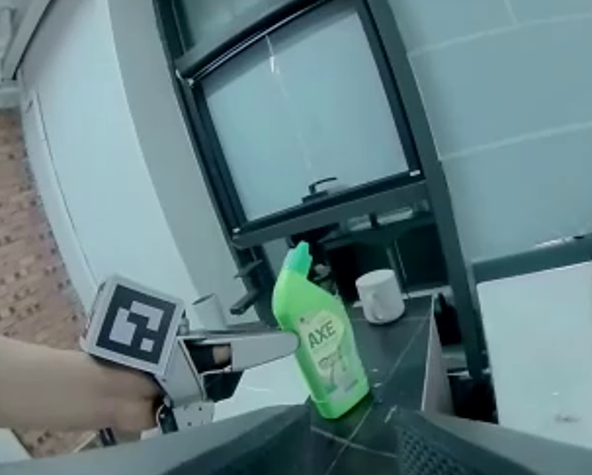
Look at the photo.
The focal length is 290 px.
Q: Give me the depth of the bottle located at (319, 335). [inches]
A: 13.7 in
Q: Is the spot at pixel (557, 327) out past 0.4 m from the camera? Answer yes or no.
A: Yes
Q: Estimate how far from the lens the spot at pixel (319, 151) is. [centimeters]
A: 116.9 cm
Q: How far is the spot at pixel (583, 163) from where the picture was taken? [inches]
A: 28.4 in
